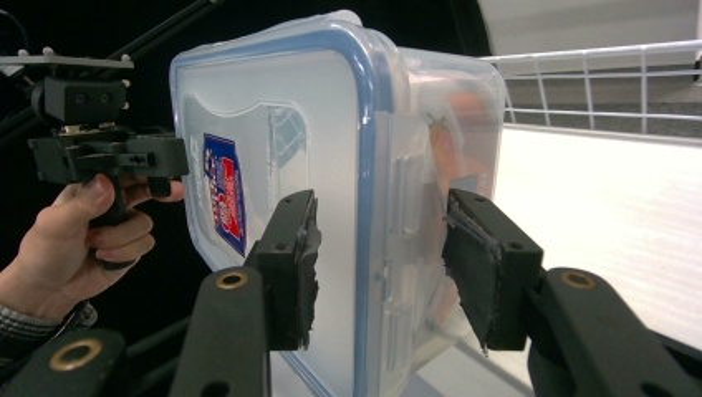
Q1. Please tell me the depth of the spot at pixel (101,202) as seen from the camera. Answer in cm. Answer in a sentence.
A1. From the viewpoint of this photo, the spot at pixel (101,202) is 25.1 centimeters away.

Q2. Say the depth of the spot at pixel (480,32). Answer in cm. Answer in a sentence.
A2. In this image, the depth of the spot at pixel (480,32) is roughly 168.9 centimeters.

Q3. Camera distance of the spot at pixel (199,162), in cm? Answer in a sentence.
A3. In this image, the depth of the spot at pixel (199,162) is roughly 26.0 centimeters.

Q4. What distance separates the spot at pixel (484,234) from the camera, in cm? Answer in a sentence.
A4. The spot at pixel (484,234) sits 8.1 centimeters from the camera.

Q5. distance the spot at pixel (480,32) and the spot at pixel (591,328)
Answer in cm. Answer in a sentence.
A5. The distance separating the spot at pixel (480,32) and the spot at pixel (591,328) is roughly 191.0 centimeters.

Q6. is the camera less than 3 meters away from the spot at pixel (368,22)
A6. Yes

